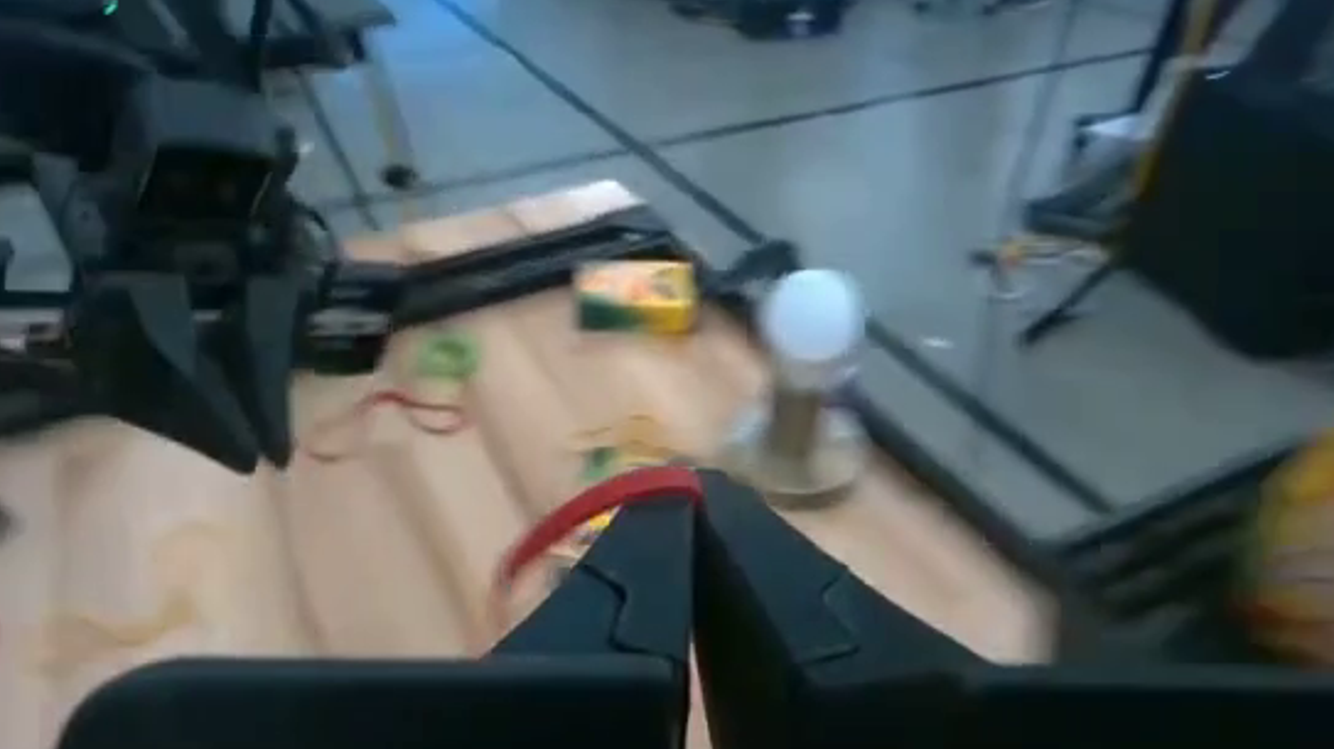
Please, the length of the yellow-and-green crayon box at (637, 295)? 104mm
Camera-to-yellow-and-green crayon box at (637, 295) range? 691mm
